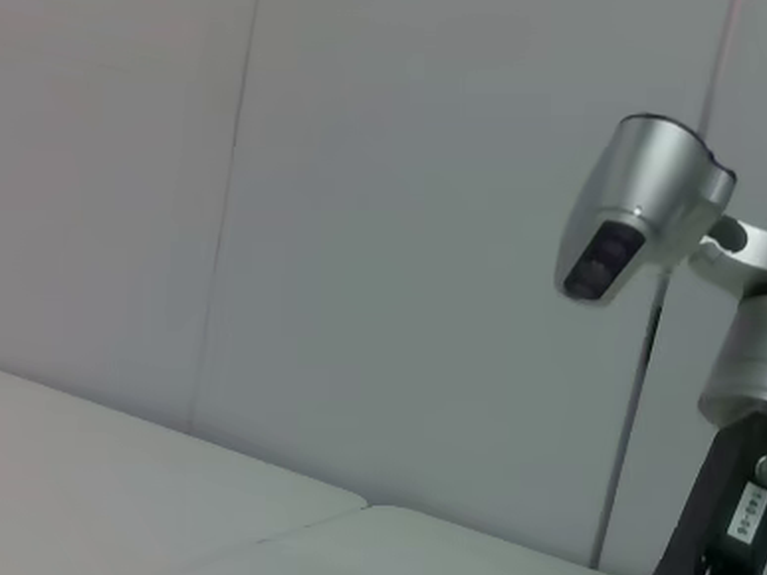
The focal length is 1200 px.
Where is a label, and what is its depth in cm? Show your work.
Position in the image: (752, 506)
Edges: (737, 540), (760, 485)
Size in the image = √((760 - 737)² + (540 - 485)²) = 60 px
True size ≈ 2.2 cm
Depth = focal length · true size / size in the image = 1200 · 2.2 / 60 = 44.0 cm
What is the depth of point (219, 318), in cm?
96.2
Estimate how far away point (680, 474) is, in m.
0.821
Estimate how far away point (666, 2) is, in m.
0.773
